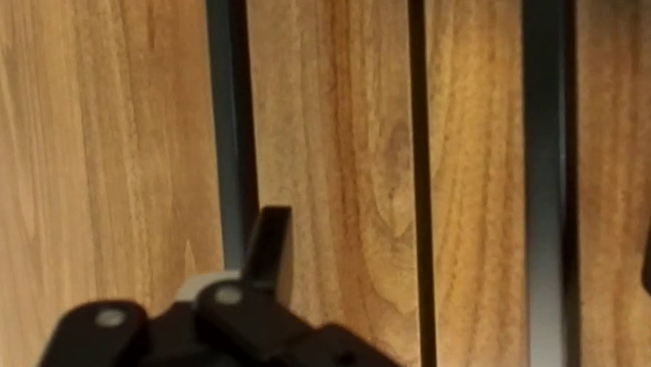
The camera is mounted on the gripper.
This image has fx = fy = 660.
Give me the depth of the spot at pixel column 451, row 7. Use centimeters.
=> 19.2 centimetres
how far behind the spot at pixel column 160, row 328, depth-wise, is the spot at pixel column 58, row 67? Use centimeters.
=> 22.7 centimetres
Not the pixel distance, the real one: how far is the black bar handle located at column 548, row 96 from the spot at pixel column 451, row 7? Use centimeters.
=> 6.0 centimetres
Can you tell if the black bar handle located at column 548, row 96 is closer to the camera than the spot at pixel column 147, row 13? Answer yes or no.
=> Yes
The spot at pixel column 160, row 328 to the spot at pixel column 147, row 13, how far? Use centimeters.
=> 20.7 centimetres
From the spot at pixel column 233, row 212, how far is the spot at pixel column 430, row 124? Use centimeters.
=> 7.0 centimetres
Could you estimate how far the spot at pixel column 233, row 212 is from the camera? Use centimeters.
=> 21.8 centimetres
